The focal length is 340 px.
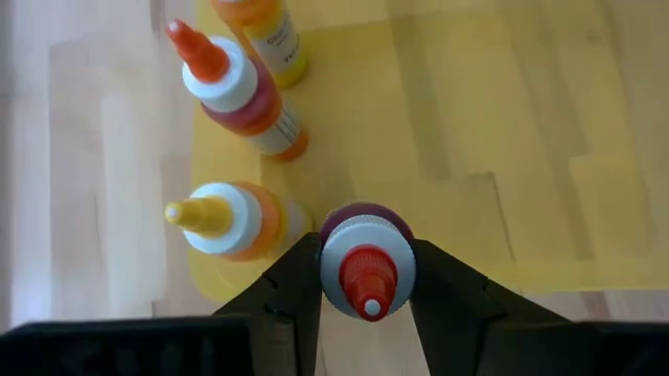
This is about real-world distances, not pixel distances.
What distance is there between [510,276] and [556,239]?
3.5 centimetres

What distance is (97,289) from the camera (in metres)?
0.229

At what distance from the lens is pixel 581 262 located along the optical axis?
193 millimetres

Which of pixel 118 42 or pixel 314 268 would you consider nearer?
pixel 314 268

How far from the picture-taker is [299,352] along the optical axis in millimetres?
66

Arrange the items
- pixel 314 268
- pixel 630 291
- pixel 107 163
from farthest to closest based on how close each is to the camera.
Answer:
pixel 107 163
pixel 630 291
pixel 314 268

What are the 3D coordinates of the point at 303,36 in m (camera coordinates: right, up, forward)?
(-0.024, 0.109, 0.237)

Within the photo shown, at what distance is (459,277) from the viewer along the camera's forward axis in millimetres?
76

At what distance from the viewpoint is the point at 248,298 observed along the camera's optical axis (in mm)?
65

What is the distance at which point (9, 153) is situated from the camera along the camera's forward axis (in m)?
0.255

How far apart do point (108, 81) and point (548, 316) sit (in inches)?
11.99

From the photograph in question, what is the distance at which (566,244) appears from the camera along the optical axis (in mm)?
196

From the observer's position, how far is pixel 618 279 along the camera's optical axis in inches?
7.46

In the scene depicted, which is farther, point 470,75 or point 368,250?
point 470,75

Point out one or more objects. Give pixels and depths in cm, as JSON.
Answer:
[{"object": "orange-tipped bottle", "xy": [239, 93], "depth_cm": 13.8}, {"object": "yellow-tipped bottle", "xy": [226, 217], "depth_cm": 12.1}, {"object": "red-capped bottle", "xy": [365, 274], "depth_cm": 8.2}]

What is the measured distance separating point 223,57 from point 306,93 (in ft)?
0.344

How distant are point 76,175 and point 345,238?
24.7cm

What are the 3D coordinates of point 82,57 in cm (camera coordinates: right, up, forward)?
(-19.8, 10.3, 25.9)
